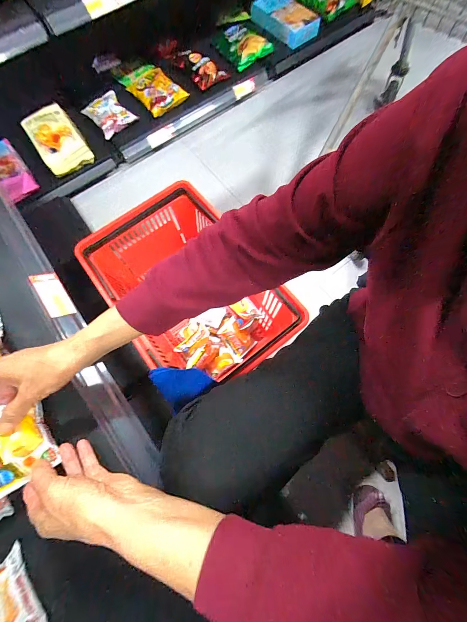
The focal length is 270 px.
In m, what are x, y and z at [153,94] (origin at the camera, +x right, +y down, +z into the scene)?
(-0.271, -0.733, 0.907)

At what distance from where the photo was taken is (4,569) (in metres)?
0.308

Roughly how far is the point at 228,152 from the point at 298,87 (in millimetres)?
379

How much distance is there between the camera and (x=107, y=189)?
1024 mm

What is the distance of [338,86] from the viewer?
1.052 m

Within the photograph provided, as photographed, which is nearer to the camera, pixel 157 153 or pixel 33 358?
pixel 33 358

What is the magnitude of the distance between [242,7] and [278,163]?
1.692 feet

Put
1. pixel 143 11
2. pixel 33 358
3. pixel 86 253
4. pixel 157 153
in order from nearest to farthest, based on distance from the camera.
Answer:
pixel 33 358, pixel 86 253, pixel 143 11, pixel 157 153

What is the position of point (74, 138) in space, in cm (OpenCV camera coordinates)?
(-50.8, -55.2, 85.6)

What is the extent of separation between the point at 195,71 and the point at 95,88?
35.0cm

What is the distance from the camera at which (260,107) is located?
1.065m

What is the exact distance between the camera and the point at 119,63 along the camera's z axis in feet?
3.295

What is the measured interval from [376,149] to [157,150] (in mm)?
982

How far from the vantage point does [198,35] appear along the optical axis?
0.937 metres

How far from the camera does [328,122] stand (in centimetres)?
105.6

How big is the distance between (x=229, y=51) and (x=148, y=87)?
31.5 centimetres

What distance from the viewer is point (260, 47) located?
96.0 centimetres

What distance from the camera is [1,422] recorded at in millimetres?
311

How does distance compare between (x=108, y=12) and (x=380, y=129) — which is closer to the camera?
(x=380, y=129)

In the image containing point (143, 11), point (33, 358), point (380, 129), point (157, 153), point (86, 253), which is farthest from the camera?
point (157, 153)

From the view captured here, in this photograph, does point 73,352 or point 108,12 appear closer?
point 73,352

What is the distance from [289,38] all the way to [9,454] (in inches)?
55.31

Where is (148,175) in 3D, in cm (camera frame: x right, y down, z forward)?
(-33.8, -53.9, 106.6)
